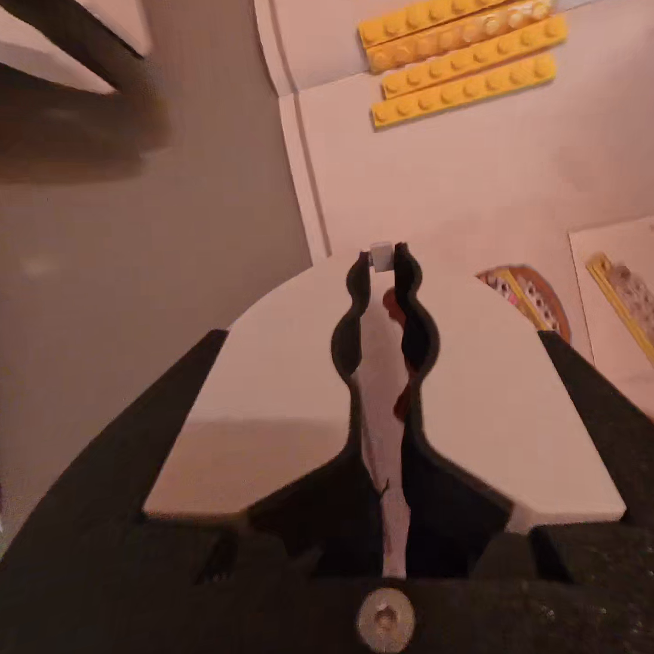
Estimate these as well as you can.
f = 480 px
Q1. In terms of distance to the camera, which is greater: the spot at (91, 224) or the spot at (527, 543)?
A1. the spot at (91, 224)

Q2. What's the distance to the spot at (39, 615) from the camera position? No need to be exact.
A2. 0.06 m

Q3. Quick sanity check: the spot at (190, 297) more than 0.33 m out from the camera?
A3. no

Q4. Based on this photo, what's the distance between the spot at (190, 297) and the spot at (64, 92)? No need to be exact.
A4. 0.10 m

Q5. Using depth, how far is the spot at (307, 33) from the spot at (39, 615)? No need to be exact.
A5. 0.18 m

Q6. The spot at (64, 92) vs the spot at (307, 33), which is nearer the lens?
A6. the spot at (307, 33)

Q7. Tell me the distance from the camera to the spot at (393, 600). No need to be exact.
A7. 0.05 m

